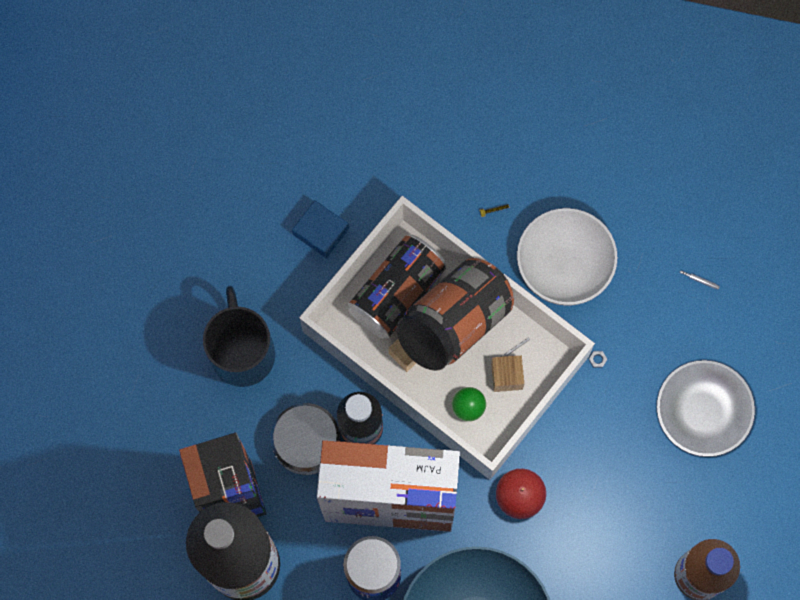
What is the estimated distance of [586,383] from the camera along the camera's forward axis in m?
2.295

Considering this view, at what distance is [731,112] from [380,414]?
2.041 ft

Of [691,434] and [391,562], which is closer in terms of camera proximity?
[391,562]

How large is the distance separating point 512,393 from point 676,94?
0.453 metres

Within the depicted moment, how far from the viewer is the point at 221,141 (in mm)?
2377

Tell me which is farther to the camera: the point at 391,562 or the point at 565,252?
the point at 565,252

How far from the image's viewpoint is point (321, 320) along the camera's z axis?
2.314 meters

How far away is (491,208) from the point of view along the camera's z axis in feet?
7.700

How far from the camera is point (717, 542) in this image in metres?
2.128

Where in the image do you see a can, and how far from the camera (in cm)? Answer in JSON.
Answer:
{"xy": [397, 285], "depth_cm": 225.7}

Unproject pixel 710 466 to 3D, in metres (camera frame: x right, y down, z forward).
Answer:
(0.384, 0.206, 2.268)

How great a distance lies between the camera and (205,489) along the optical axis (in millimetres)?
2056

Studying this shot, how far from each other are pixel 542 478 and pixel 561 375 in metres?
0.138

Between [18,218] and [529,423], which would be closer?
[529,423]

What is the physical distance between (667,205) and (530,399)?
0.311 metres

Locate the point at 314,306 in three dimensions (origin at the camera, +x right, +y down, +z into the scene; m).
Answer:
(-0.105, 0.008, 2.245)

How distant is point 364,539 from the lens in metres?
2.128

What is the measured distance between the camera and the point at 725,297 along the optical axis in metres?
2.321
